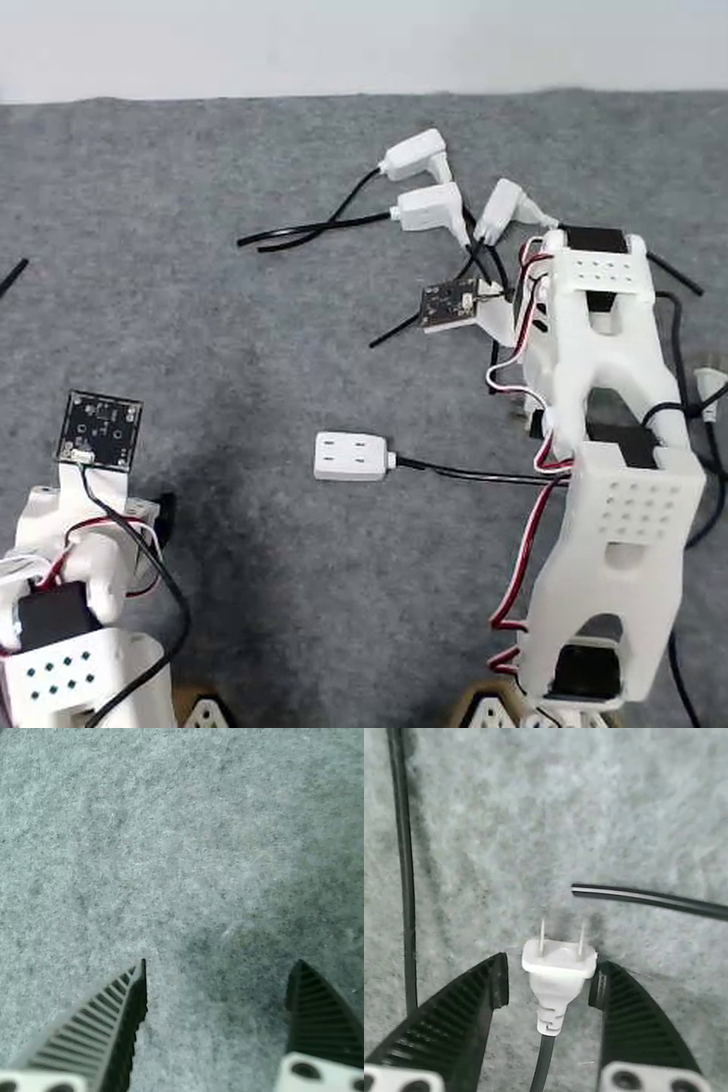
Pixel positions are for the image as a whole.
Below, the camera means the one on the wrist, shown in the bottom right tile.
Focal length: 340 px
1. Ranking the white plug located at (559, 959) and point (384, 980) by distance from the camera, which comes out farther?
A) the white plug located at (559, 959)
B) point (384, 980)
B
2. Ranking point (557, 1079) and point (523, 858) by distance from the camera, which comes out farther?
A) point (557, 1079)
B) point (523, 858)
A
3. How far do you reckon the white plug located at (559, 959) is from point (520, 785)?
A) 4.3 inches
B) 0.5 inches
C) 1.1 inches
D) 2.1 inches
D
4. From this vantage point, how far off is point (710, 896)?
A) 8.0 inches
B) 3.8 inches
B
